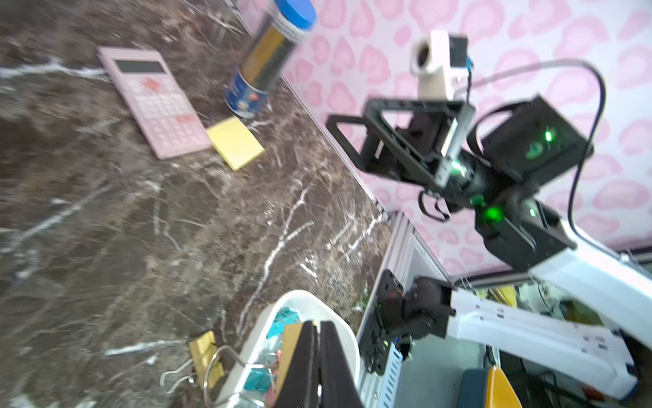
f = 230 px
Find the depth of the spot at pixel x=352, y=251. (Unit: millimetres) It's roughly 509 millimetres from the lens.
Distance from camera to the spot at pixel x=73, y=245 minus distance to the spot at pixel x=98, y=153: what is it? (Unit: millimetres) That's about -42 millimetres.
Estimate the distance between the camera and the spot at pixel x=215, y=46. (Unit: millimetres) About 469 millimetres.
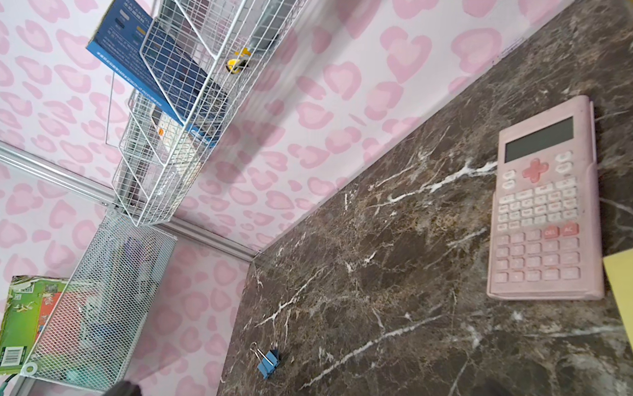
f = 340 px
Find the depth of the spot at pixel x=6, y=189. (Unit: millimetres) It's roughly 775 millimetres from the lens.
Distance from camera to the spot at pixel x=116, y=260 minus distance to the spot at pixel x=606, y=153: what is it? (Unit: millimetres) That's about 474 millimetres.
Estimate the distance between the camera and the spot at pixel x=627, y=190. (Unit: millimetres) About 260 millimetres.
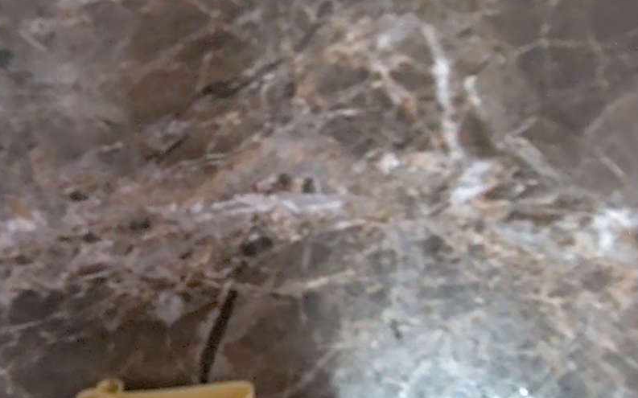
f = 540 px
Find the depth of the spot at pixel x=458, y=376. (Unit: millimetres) It's roughly 101 millimetres from the lens.
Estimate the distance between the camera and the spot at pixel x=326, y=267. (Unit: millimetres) About 91 millimetres.
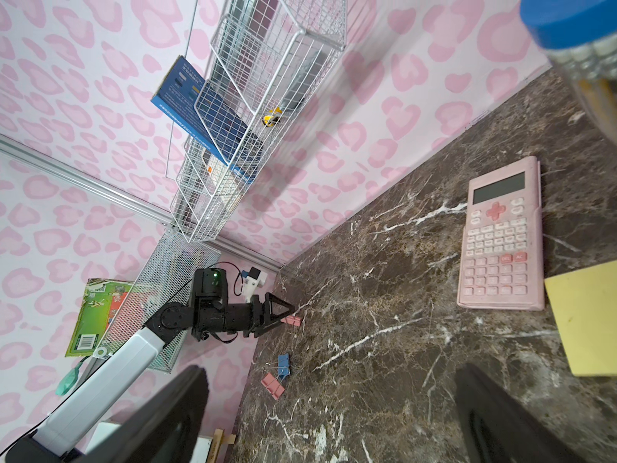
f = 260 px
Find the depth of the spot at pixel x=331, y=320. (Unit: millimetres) It's roughly 534 millimetres from the lens.
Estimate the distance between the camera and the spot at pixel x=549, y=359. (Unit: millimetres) About 207 millimetres.
